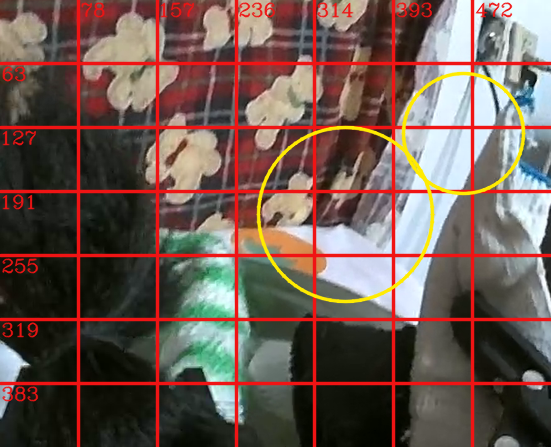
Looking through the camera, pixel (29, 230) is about nine centimetres away.
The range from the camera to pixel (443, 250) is eighteen centimetres.
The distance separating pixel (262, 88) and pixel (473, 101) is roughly thirty-six centimetres.
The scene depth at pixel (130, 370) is nine centimetres.
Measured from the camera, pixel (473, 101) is sixty-five centimetres away.
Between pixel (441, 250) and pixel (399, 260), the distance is fifty-two centimetres.
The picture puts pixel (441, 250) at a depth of eighteen centimetres.
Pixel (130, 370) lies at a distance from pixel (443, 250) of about thirteen centimetres.
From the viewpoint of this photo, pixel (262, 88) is forty-four centimetres away.
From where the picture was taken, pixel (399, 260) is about sixty-nine centimetres away.
